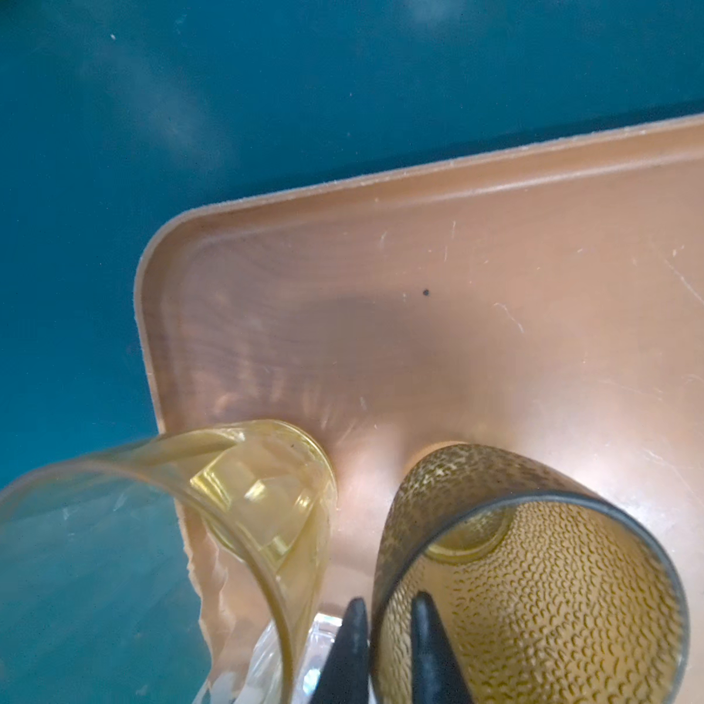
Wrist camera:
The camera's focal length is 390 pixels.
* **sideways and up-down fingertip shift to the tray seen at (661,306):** right: 10.6 cm / up: 4.7 cm
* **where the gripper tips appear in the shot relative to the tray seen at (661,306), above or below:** below
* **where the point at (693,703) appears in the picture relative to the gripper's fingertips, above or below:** below
